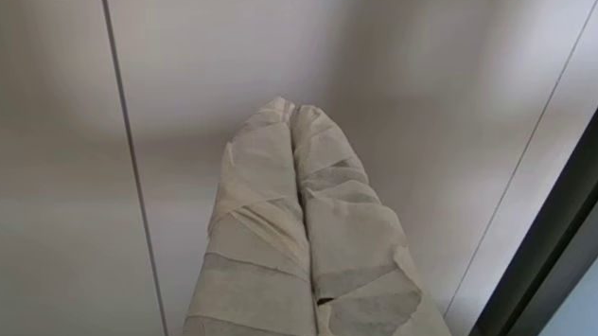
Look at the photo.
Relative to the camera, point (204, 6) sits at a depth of 50.7cm.
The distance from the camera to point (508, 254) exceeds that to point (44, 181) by 31.8cm.
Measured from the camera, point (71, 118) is 56.3cm away.
